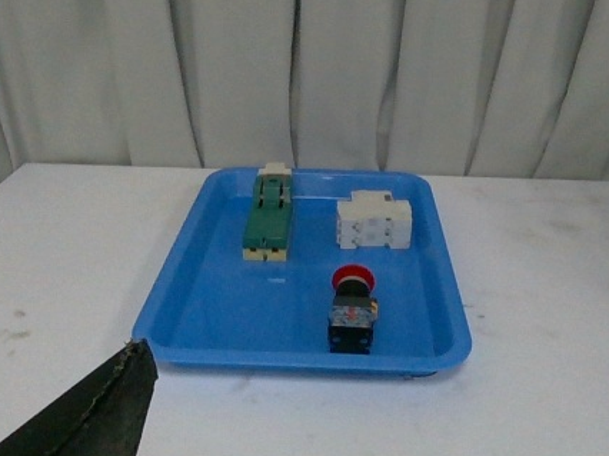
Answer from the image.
depth to the spot at (552, 386):
44 cm.
the spot at (296, 29) distance from viewpoint:
66 cm.
the spot at (360, 305) range from camera:
47 cm.
the spot at (393, 243)-the spot at (255, 413) closer to camera:
The spot at (255, 413).
farthest of the spot at (375, 405) and the spot at (3, 260):
The spot at (3, 260).
